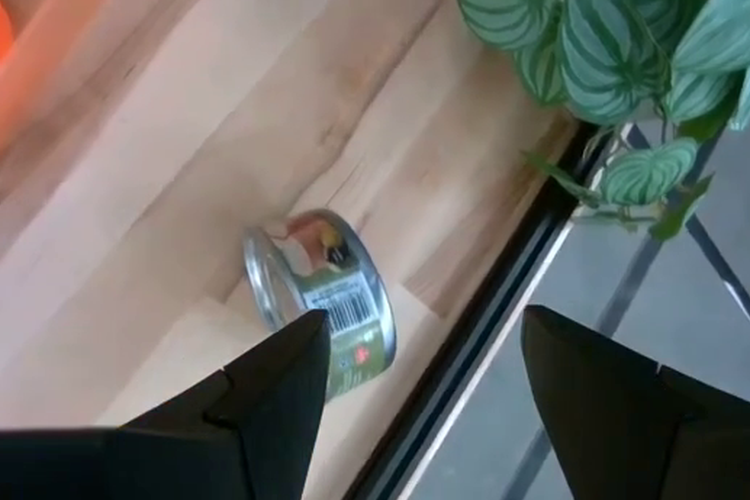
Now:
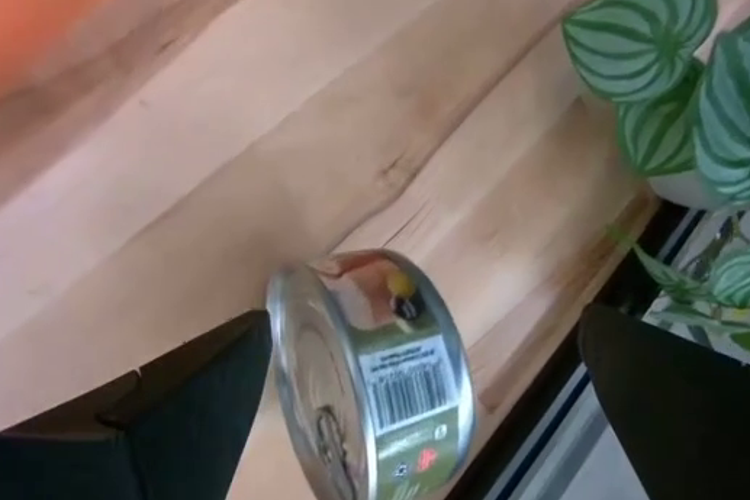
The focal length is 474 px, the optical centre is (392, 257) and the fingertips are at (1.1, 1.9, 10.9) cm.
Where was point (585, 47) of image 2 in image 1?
[474, 6]
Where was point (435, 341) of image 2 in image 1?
[358, 276]
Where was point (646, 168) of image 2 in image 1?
[546, 99]
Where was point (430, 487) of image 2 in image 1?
[372, 373]
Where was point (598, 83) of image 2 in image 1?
[488, 36]
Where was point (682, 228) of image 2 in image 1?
[594, 143]
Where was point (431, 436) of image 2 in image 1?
[362, 340]
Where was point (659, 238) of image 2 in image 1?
[577, 155]
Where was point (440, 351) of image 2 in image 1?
[362, 282]
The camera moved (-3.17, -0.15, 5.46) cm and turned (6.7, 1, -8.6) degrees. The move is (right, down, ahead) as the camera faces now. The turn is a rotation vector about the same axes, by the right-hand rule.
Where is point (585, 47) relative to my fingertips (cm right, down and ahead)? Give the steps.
Same point in image 1: (474, 6)
Lens distortion: small
With the camera's turn undone = (474, 6) rotated by (-6.7, -1, 8.6) degrees = (492, 87)
Shift in x = 492 - 585 = -93 px
Pixels from centre = 492 - 392 = 100 px
Depth = (focal length · move right - pixels from centre · move ahead) / shift = (474 · (-3.17) - 100 · 5.46) / (-93) = (-1502.58 - 546) / (-93) = -2048.58 / (-93) = 22.0 cm
Right of the camera ≈ 9.0 cm
Down from the camera ≈ -9.9 cm
From the fingertips = (right, down, depth) - fingertips = (9.0, -9.9, 22.0) - (1.1, 1.9, 10.9) = (7.9, -11.8, 11.1) cm
Between the fingers? no
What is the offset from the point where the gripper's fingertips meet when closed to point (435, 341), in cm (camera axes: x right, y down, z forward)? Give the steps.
Same point in image 1: (358, 276)
Lens distortion: small
With the camera's turn undone = (358, 276) rotated by (-6.7, -1, 8.6) degrees = (343, 326)
Shift in x = 343 - 435 = -92 px
Pixels from centre = 343 - 392 = -49 px
Depth = (focal length · move right - pixels from centre · move ahead) / shift = (474 · (-3.17) - (-49) · 5.46) / (-92) = (-1502.58 - (-267.54)) / (-92) = -1235.04 / (-92) = 13.4 cm
Right of the camera = (x - centre x) · depth / focal length = (435 - 392) · 13.4 / 474 = 1.2 cm
Down from the camera = (y - centre y) · depth / focal length = (341 - 257) · 13.4 / 474 = 2.4 cm
From the fingertips = (right, down, depth) - fingertips = (1.2, 2.4, 13.4) - (1.1, 1.9, 10.9) = (0.1, 0.5, 2.5) cm
Between the fingers? no
